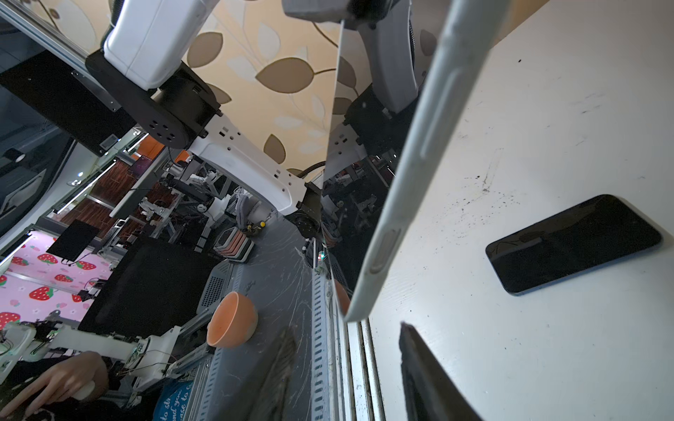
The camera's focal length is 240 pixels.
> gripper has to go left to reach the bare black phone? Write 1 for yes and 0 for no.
0
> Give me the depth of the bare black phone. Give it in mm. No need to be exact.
Around 270 millimetres.
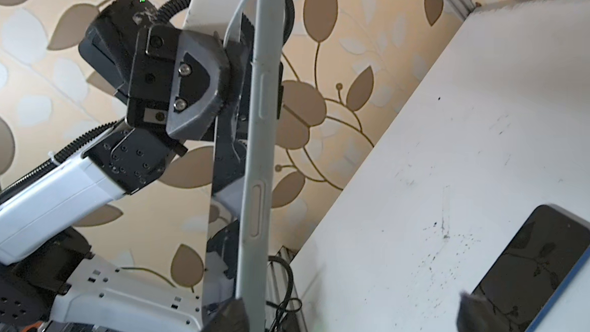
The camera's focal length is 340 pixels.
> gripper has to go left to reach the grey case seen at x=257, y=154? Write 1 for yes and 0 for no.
1
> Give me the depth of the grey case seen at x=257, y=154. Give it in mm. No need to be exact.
Around 128 millimetres.
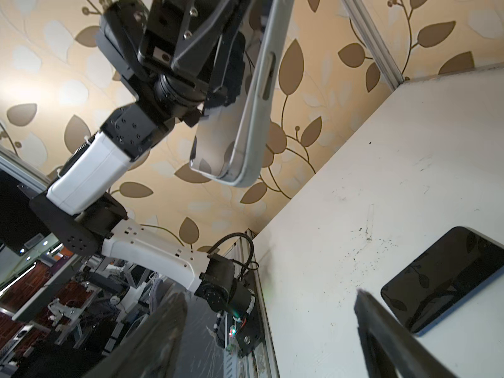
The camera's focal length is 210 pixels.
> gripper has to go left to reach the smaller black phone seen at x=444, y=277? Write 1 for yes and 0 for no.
0
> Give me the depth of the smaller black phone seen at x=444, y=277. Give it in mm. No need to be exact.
Around 273 millimetres.
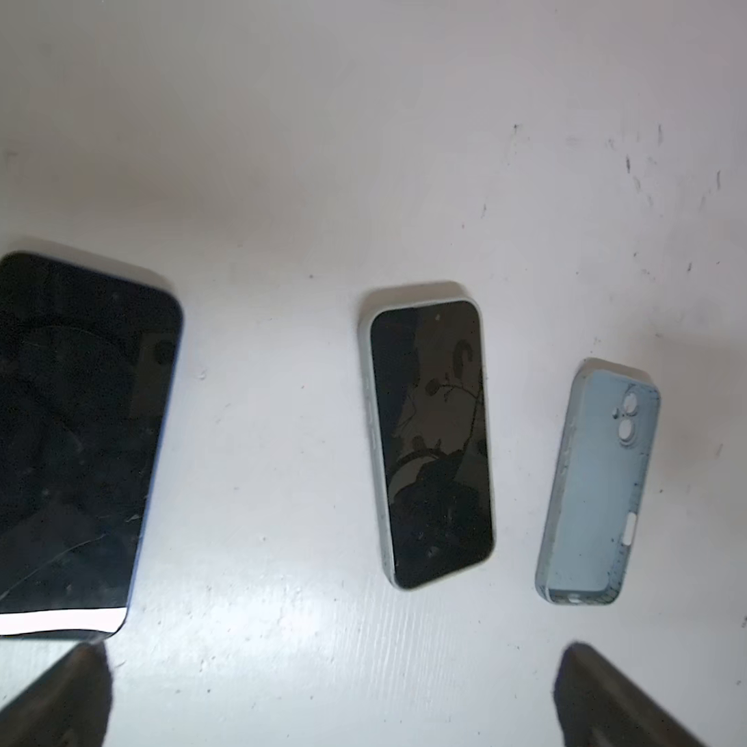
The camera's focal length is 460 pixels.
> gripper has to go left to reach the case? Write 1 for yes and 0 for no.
0
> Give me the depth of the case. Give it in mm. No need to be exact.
Around 317 millimetres.
